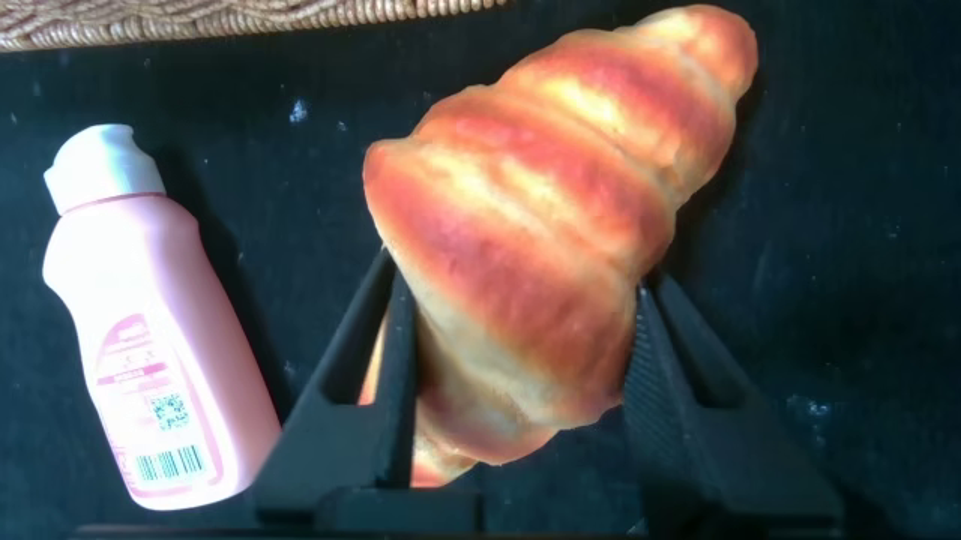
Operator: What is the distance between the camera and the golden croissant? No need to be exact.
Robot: Approx. 0.10 meters
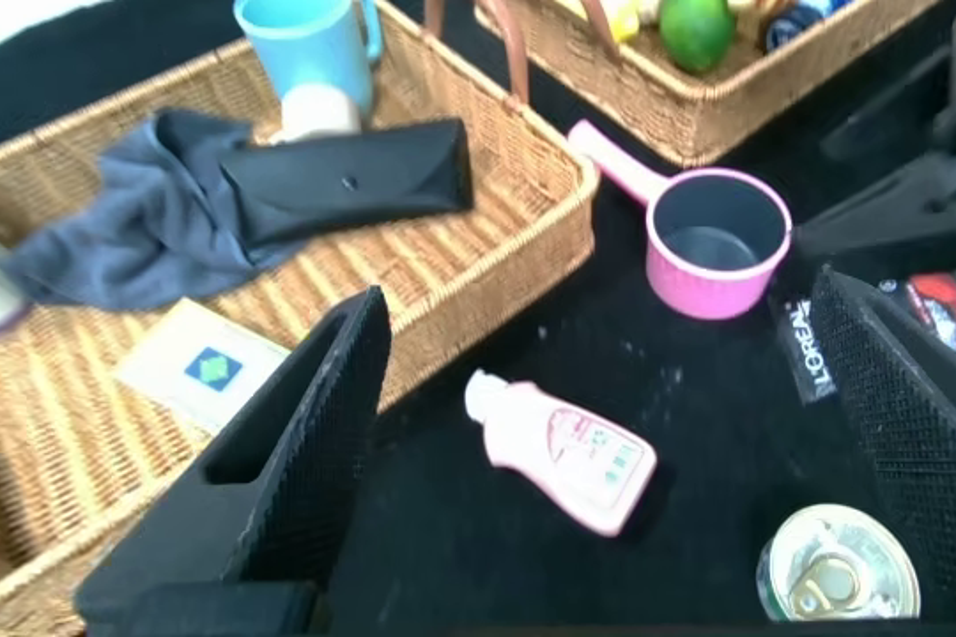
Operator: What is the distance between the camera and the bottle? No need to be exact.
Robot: Approx. 0.30 meters
